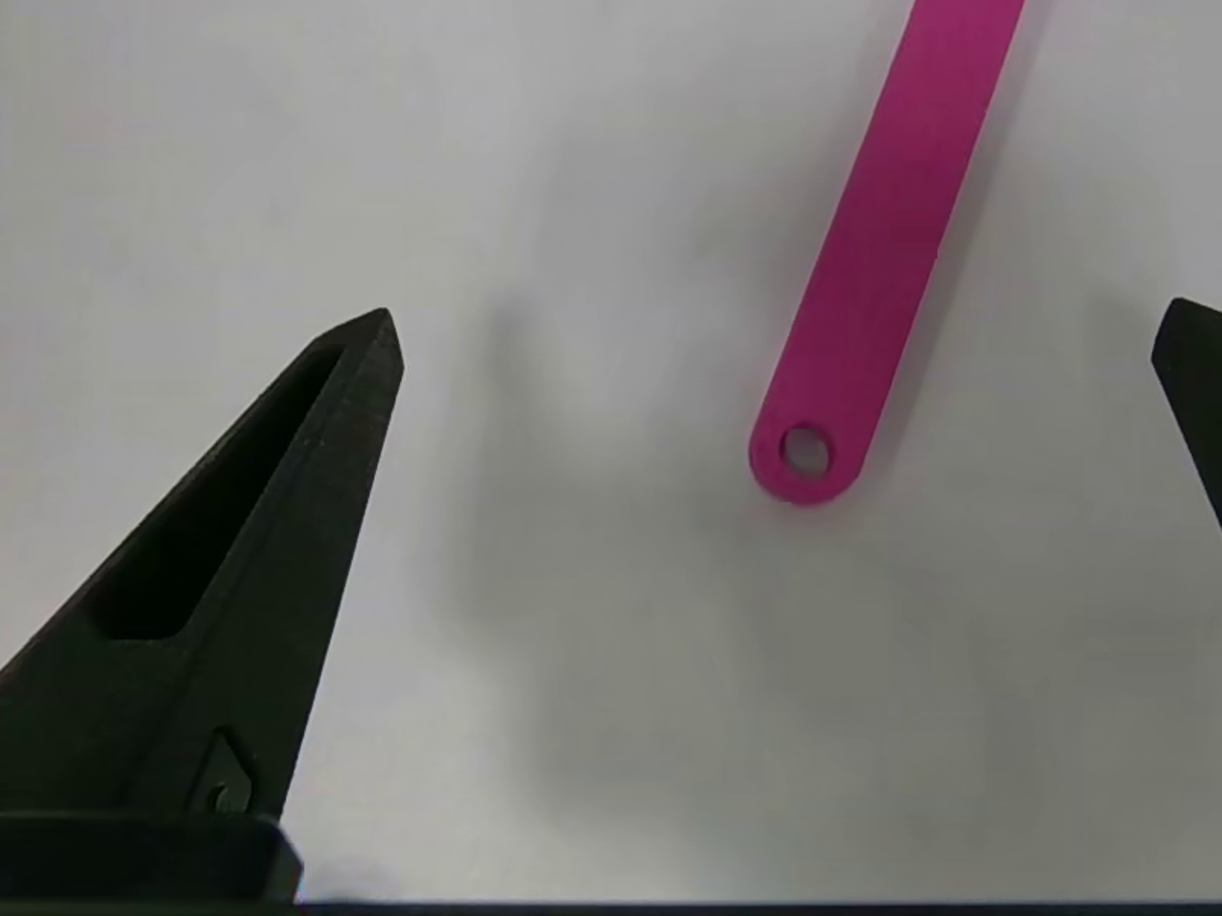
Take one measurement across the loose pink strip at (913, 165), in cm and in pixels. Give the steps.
Actual size: about 1.8 cm
Edge pixels: (860, 146), (963, 184)
Size in pixels = sqrt((963 - 860)^2 + (184 - 146)^2) = 110 px
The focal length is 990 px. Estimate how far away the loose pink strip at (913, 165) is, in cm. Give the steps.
Distance = focal length * actual size / size in pixels = 990 * 1.8 / 110 = 16.2 cm
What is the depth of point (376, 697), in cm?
15.8
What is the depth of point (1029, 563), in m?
0.16
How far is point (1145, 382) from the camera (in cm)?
16.6
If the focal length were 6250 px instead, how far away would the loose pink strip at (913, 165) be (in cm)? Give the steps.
Distance = focal length * actual size / size in pixels = 6250 * 1.8 / 110 = 102.3 cm
